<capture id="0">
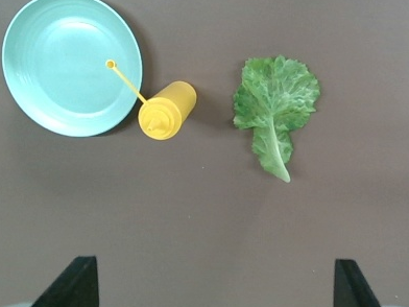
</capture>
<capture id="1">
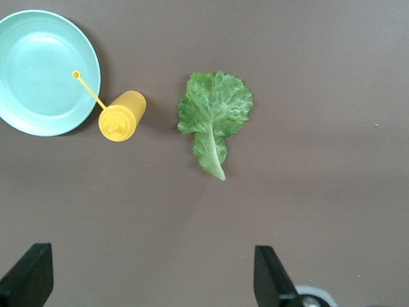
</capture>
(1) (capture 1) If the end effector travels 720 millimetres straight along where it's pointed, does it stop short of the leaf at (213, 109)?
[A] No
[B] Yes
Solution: A
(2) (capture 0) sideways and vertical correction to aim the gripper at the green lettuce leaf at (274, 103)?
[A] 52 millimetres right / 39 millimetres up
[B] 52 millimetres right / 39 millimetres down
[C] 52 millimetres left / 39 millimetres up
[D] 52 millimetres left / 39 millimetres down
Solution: A
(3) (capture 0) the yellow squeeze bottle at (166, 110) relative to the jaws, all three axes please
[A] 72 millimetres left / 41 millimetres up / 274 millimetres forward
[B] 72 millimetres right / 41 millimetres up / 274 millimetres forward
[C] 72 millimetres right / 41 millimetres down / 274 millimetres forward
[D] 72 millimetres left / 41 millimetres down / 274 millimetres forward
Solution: A
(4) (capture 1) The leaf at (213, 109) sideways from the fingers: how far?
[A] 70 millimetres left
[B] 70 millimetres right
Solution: B
